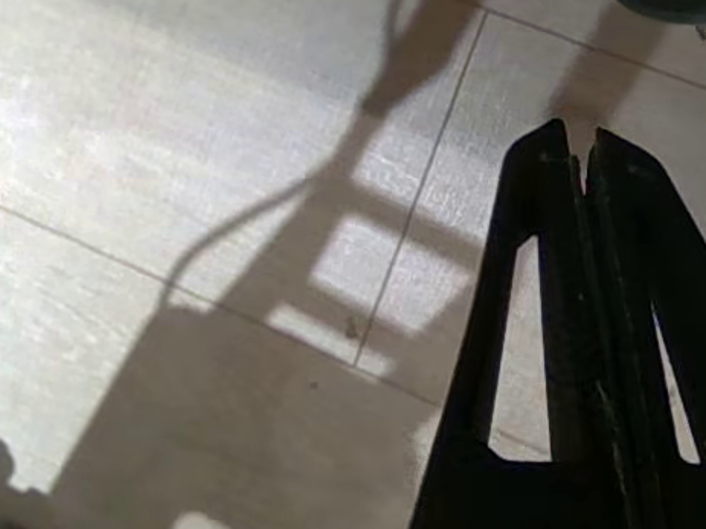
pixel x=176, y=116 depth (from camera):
21.7 inches.
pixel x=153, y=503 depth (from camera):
22.5 inches.
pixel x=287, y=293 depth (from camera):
21.0 inches.
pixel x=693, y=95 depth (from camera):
17.6 inches.
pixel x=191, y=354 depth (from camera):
21.9 inches.
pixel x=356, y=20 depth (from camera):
20.0 inches.
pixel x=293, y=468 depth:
21.3 inches.
